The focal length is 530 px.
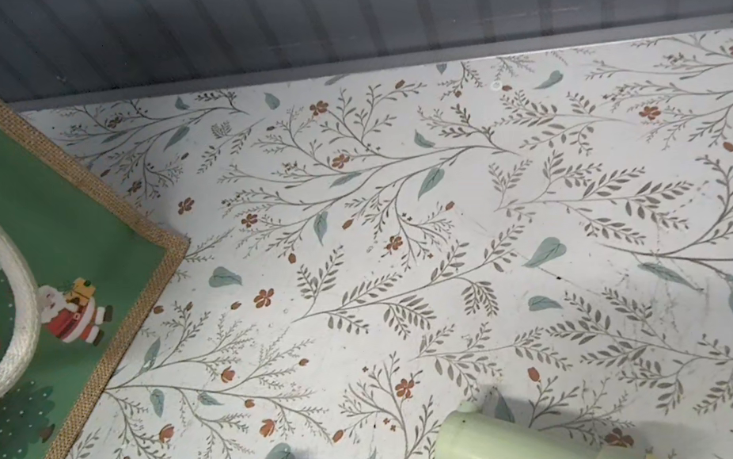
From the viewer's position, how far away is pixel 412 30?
549 millimetres

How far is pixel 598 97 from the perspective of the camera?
16.35 inches

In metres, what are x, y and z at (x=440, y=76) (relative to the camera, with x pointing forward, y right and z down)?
(0.500, 0.071, -0.125)

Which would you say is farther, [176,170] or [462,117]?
[176,170]

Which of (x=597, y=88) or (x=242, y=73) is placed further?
(x=242, y=73)

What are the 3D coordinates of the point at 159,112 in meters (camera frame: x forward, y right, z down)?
(0.626, -0.199, -0.104)

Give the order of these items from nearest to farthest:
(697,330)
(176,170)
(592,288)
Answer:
(697,330), (592,288), (176,170)

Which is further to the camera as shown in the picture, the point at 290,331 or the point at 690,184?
the point at 290,331

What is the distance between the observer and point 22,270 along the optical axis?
0.365 meters

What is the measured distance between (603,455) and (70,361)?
1.200ft

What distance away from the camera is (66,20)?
2.191ft

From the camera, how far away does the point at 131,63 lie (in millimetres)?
690

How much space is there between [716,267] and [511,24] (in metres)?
0.301

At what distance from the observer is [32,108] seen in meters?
0.723

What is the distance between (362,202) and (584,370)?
22.2cm

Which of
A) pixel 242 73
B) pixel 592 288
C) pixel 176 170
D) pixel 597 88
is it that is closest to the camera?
pixel 592 288

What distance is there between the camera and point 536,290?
0.339 metres

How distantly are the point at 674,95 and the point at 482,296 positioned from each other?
8.42 inches

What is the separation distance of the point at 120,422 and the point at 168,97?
33.9cm

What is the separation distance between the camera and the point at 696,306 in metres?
0.289

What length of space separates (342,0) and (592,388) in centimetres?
41.1

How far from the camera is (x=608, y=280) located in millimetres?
322

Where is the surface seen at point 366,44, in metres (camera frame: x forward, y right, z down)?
(0.577, 0.008, -0.167)
